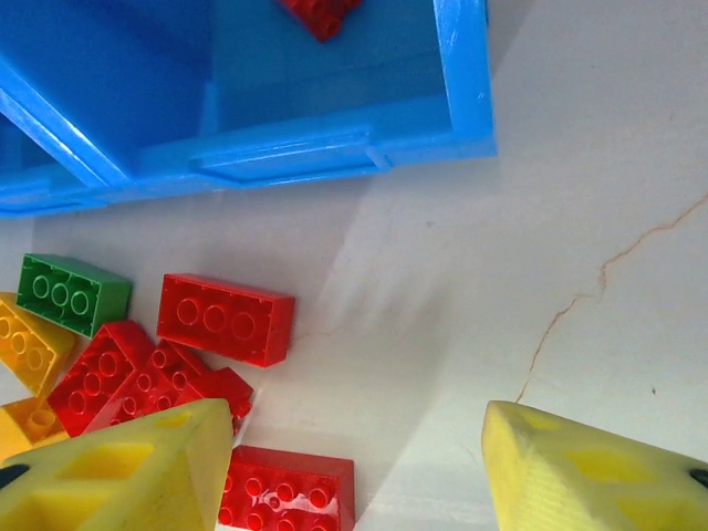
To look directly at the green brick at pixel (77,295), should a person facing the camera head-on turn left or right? right
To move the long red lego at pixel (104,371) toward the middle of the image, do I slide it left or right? right
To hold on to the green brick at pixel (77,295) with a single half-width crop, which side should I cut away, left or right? right
